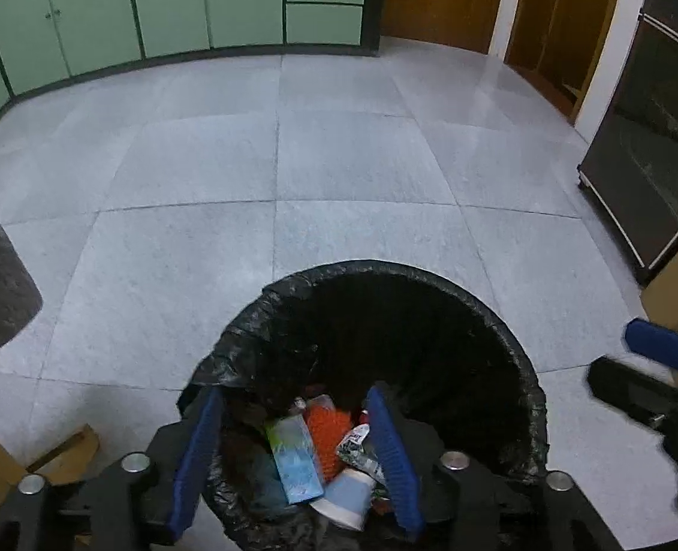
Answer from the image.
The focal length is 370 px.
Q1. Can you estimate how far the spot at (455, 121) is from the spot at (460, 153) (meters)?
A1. 0.236

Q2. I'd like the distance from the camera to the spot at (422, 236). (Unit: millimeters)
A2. 851

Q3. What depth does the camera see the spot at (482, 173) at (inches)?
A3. 41.4

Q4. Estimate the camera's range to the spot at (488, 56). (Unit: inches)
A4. 78.8

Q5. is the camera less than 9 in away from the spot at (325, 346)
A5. no

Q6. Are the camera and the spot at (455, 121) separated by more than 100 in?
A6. no

